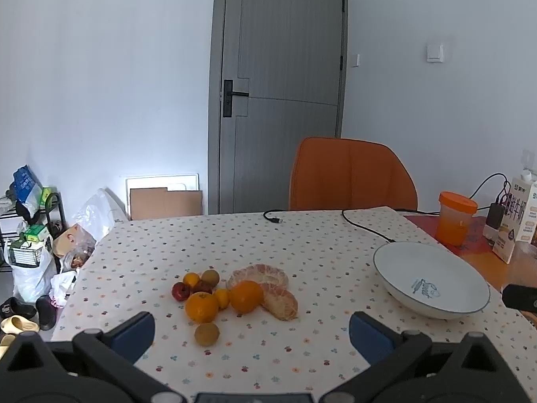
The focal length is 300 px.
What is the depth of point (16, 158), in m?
1.421
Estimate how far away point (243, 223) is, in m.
0.622
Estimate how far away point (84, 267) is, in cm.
43.8
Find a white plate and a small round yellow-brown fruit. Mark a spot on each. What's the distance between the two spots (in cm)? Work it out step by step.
White plate: at (425, 277), depth ≈ 44.1 cm
Small round yellow-brown fruit: at (207, 334), depth ≈ 30.8 cm
Difference across the image ≈ 34.5 cm
Depth difference = 44.1 - 30.8 = 13.3 cm
Distance = √(difference across the image² + depth difference²) = √(34.5² + 13.3²) = 37.0 cm
